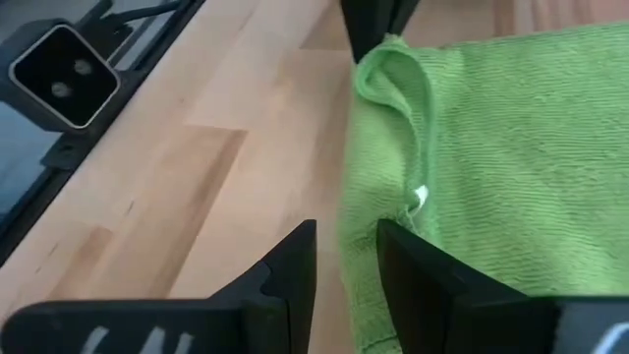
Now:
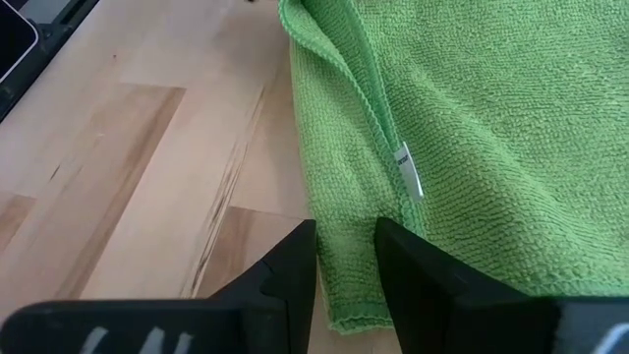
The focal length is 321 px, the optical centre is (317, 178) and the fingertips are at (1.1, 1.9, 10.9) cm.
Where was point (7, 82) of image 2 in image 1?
[93, 123]
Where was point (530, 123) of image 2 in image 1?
[583, 174]
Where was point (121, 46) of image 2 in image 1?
[189, 90]
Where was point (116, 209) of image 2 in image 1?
[184, 245]
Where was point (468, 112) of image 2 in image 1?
[518, 161]
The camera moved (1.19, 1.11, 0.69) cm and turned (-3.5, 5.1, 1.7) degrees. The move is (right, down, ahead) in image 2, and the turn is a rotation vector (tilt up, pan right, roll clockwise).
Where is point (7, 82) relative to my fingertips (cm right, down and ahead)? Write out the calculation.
In image 1: (93, 123)
Lens distortion: small
Corrected for the turn = (93, 123) rotated by (3.5, -5.1, -1.7) degrees = (42, 106)
Shift in x = 42 - 7 = 35 px
Pixels from centre = 42 - 317 = -275 px
Depth = (focal length * move right - pixels from centre * move ahead) / shift = (321 * 1.19 - (-275) * 0.69) / 35 = (381.99 - (-189.75)) / 35 = 571.74 / 35 = 16.3 cm
Right of the camera ≈ -16.0 cm
Down from the camera ≈ -4.9 cm
Offset = (right, down, depth) - fingertips = (-16.0, -4.9, 16.3) - (1.1, 1.9, 10.9) = (-17.1, -6.8, 5.4) cm
Between the fingers? no
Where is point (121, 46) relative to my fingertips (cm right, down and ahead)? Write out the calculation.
In image 1: (189, 90)
Lens distortion: small
Corrected for the turn = (189, 90) rotated by (3.5, -5.1, -1.7) degrees = (149, 69)
Shift in x = 149 - 121 = 28 px
Pixels from centre = 149 - 317 = -168 px
Depth = (focal length * move right - pixels from centre * move ahead) / shift = (321 * 1.19 - (-168) * 0.69) / 28 = (381.99 - (-115.92)) / 28 = 497.91 / 28 = 17.8 cm
Right of the camera ≈ -11.0 cm
Down from the camera ≈ -7.4 cm
Offset = (right, down, depth) - fingertips = (-11.0, -7.4, 17.8) - (1.1, 1.9, 10.9) = (-12.1, -9.3, 6.9) cm
Between the fingers? no
